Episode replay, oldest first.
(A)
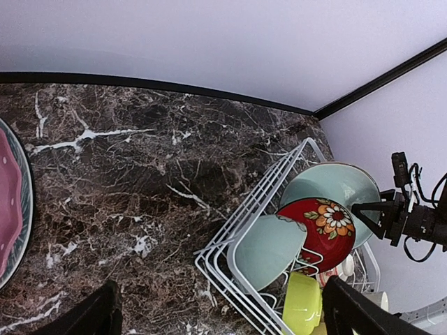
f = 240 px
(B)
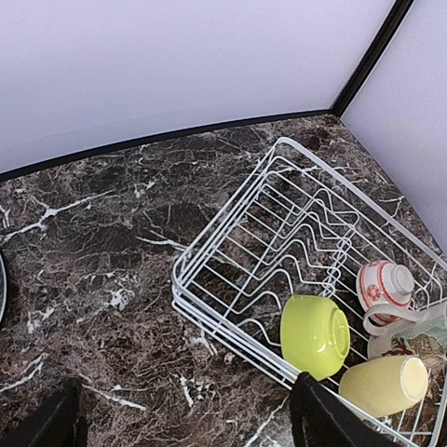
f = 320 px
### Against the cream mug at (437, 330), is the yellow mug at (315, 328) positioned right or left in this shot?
left

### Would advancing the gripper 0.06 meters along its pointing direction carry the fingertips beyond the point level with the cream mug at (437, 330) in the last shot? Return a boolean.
False

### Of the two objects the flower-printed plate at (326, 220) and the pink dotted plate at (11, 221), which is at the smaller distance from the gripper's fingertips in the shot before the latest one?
pink dotted plate

